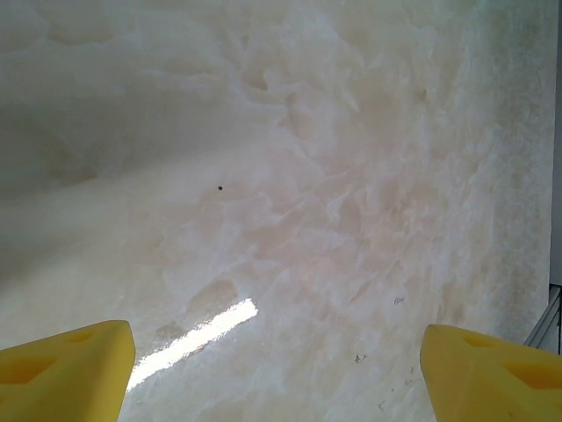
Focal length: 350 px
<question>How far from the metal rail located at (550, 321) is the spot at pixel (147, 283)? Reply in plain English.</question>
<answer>Best guess: 71.2 centimetres.</answer>
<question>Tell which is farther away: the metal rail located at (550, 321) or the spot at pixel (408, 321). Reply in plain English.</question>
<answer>That's the metal rail located at (550, 321).</answer>
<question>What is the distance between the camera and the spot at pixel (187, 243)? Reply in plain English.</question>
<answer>Maybe 14.4 centimetres.</answer>
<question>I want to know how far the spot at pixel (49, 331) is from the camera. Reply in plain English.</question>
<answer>11.5 centimetres.</answer>
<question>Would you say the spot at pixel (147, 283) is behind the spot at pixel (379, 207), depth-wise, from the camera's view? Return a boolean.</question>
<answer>False</answer>
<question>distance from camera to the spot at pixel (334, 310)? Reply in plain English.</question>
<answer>20.9 centimetres, roughly.</answer>
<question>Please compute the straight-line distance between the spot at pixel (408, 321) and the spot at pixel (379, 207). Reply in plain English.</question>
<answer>About 10.3 centimetres apart.</answer>
